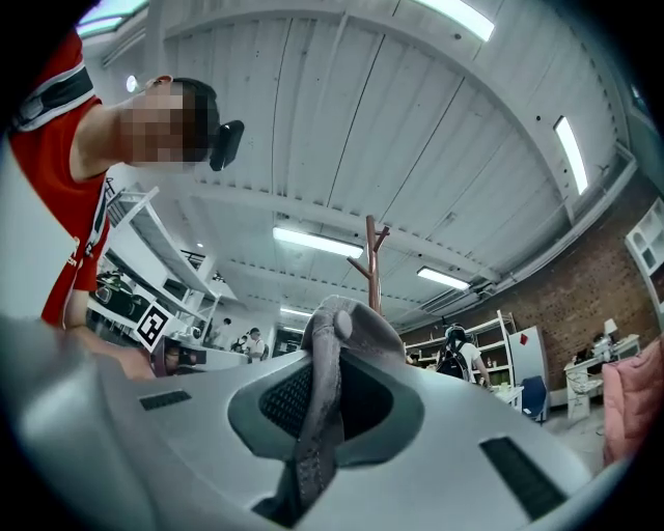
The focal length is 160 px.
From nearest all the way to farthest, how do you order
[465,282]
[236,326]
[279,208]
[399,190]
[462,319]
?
[399,190] → [279,208] → [465,282] → [462,319] → [236,326]

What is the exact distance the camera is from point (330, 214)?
1853 mm

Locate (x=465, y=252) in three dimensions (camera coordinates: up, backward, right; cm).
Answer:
(21.6, -211.7, 218.5)

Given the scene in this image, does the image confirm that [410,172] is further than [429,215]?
No

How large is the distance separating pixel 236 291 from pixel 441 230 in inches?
195.23

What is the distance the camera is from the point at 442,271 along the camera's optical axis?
257.1cm

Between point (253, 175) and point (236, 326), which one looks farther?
point (236, 326)

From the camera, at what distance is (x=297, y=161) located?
143.9 centimetres

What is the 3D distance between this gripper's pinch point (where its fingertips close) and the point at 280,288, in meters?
4.07

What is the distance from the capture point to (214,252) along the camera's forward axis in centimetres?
258.2

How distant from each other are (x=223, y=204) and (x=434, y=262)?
11.558 feet

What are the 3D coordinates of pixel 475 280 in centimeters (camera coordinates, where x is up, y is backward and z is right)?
(-30.8, -256.3, 296.2)

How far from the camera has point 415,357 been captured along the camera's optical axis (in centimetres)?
325.5

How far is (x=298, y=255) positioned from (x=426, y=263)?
2.27 m

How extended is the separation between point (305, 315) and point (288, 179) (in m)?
3.45

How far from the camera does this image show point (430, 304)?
3398 millimetres

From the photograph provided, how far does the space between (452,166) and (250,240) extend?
3038 millimetres

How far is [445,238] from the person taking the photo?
197.5 cm

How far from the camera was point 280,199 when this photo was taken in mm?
1786

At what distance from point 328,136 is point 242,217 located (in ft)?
5.58

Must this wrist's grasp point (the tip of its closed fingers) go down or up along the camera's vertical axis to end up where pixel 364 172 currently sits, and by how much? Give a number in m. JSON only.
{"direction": "up", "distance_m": 1.020}

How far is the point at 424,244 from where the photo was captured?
205.6 centimetres

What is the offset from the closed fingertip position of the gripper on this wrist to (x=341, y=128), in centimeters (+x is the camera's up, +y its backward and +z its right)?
(128.8, -103.0, 9.3)

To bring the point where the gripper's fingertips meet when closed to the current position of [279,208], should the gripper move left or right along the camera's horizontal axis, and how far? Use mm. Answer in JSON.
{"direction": "left", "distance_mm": 634}

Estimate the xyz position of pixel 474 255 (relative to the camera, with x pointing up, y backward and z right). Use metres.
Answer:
(0.171, -2.122, 2.422)

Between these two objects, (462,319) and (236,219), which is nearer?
(236,219)

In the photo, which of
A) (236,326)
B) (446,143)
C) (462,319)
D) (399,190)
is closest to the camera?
(446,143)
